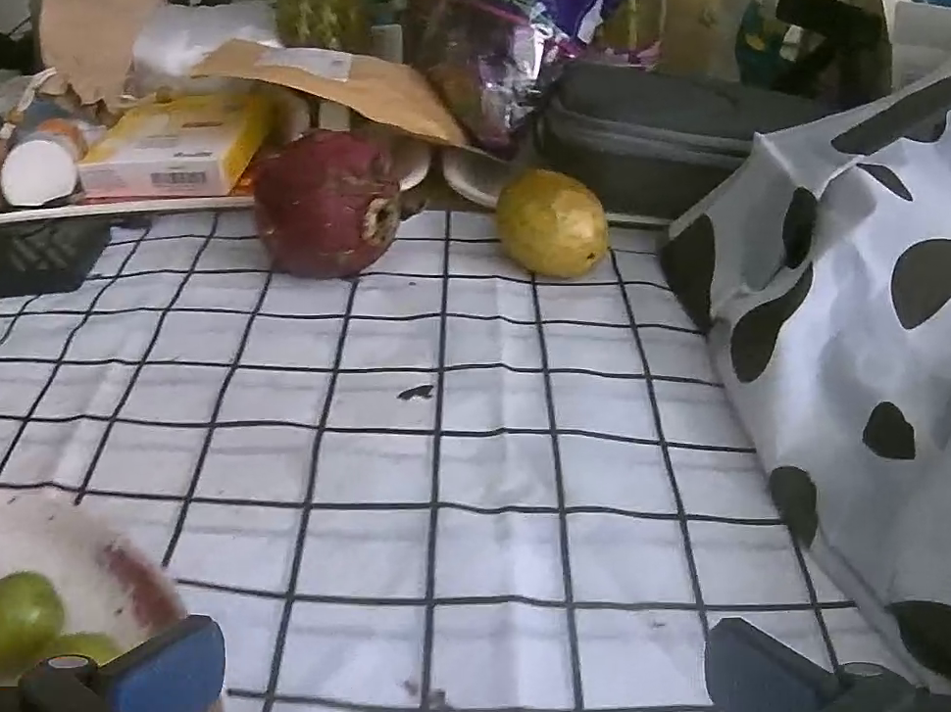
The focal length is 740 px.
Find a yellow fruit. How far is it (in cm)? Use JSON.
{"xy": [550, 216], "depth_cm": 35.4}
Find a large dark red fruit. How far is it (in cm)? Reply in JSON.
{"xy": [326, 199], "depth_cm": 33.1}
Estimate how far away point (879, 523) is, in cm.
24.5
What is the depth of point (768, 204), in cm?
33.4
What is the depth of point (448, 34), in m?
0.44
